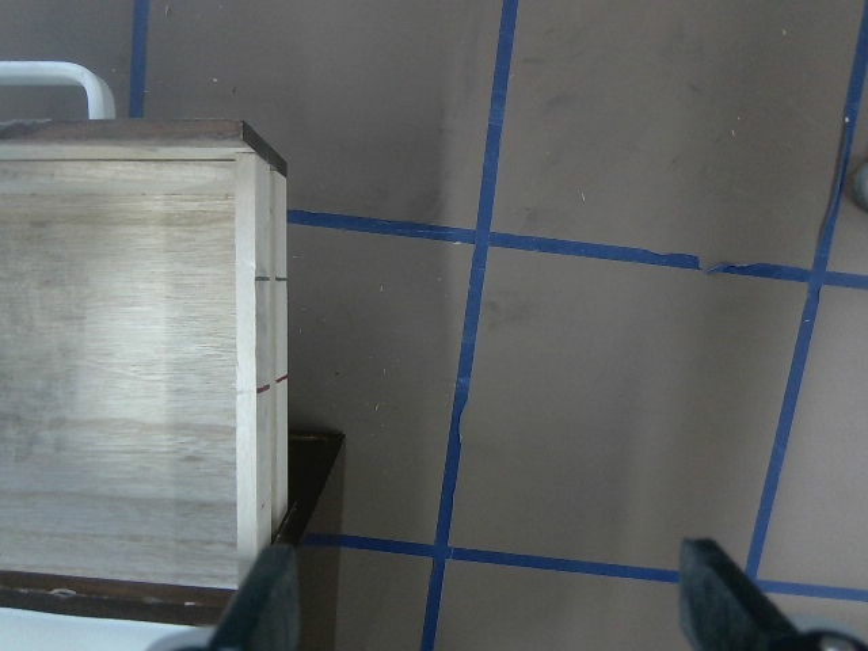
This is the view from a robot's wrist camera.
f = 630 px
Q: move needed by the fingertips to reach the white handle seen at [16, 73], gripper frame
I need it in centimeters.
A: left: 20.9, up: 16.2, forward: 14.6
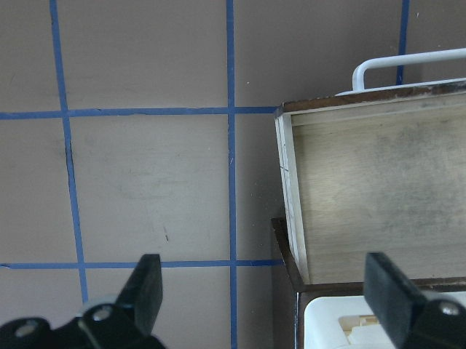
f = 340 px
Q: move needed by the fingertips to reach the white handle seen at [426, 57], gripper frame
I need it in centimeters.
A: right: 17.2, up: 11.5, forward: 21.5
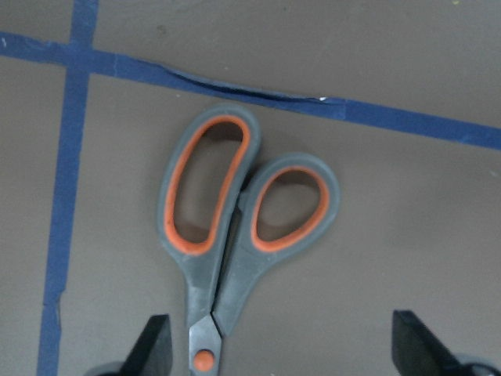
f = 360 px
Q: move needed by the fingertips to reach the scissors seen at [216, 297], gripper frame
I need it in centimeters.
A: left: 2.9, up: 0.6, forward: 1.1
